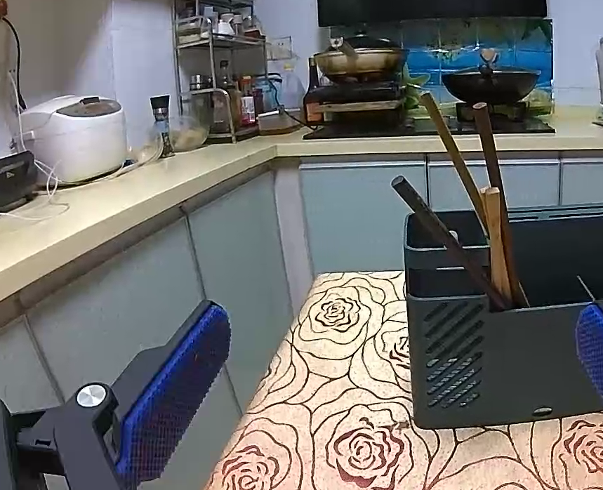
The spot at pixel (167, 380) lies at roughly 9 cm from the camera.
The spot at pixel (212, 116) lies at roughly 138 cm from the camera.
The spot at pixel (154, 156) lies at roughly 117 cm from the camera.
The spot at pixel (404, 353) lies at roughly 43 cm from the camera.
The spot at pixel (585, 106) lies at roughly 133 cm from the camera.
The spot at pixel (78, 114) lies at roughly 91 cm from the camera.
